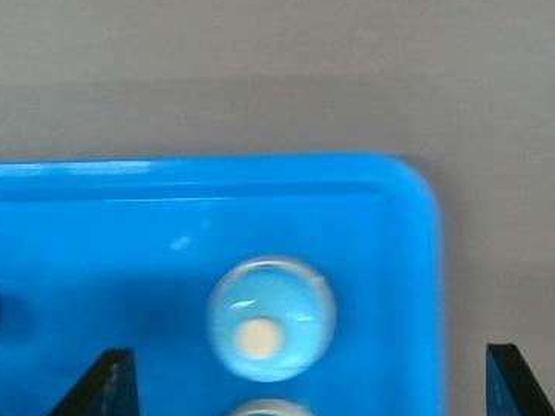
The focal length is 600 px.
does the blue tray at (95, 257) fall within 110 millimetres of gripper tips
No
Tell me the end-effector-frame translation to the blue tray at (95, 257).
Left: 131 millimetres, down: 25 millimetres, forward: 168 millimetres
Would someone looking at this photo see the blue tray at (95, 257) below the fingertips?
No
